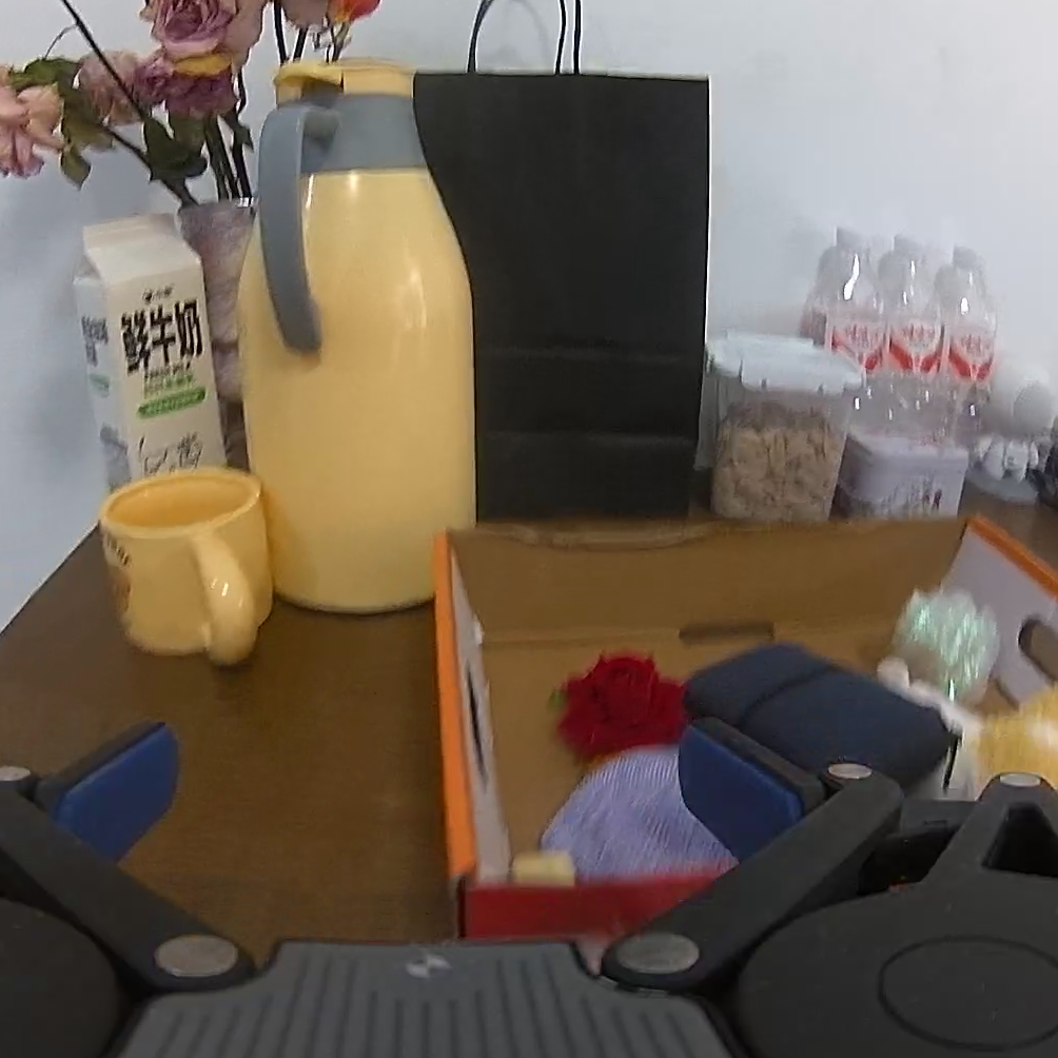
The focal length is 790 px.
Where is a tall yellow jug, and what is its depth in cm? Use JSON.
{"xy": [356, 287], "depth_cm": 39.0}
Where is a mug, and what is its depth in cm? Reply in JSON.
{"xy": [185, 534], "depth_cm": 39.1}
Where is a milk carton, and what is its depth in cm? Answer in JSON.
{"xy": [139, 287], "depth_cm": 46.7}
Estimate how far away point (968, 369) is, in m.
0.57
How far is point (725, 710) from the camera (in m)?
0.31
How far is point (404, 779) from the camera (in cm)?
33.4
